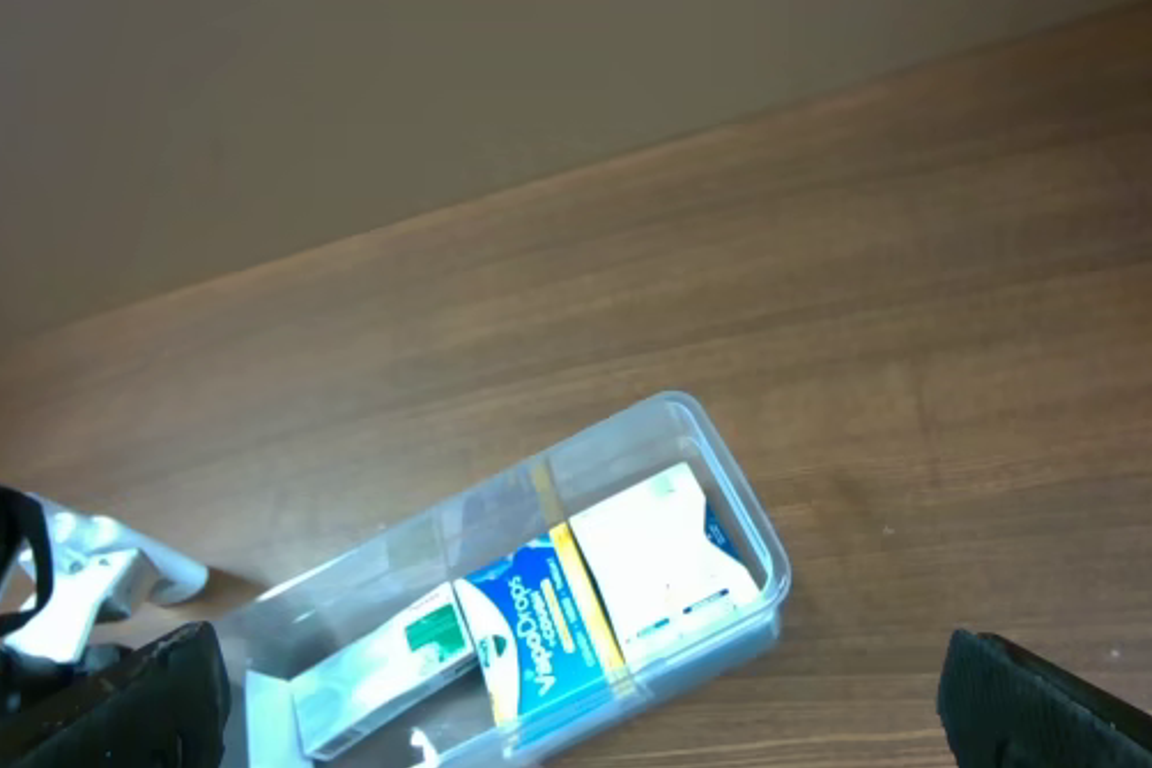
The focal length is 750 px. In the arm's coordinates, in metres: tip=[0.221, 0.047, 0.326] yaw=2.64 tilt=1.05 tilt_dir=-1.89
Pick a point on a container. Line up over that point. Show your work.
Container: at (500, 520)
Spot straight below the gripper: below the picture
Offset right in the picture ~ -0.157 m
Offset up in the picture ~ 0.161 m
Picture right, in the arm's axes = (cos(yaw), sin(yaw)) = (cos(2.64), sin(2.64)) = (-0.877, 0.481)
Picture up, in the arm's axes = (-sin(yaw), cos(yaw)) = (-0.481, -0.877)
Move = offset right * picture right + offset up * picture up = -0.157 * (-0.877, 0.481) + 0.161 * (-0.481, -0.877) = (0.060, -0.217) m
Goal = tip + move = (0.221, 0.047) + (0.060, -0.217) = (0.281, -0.170) m
Distance to move = sqrt(0.060**2 + (-0.217)**2) = 0.225 m
Lined up already (within 0.02 m)? 0.225 >= 0.02, so no
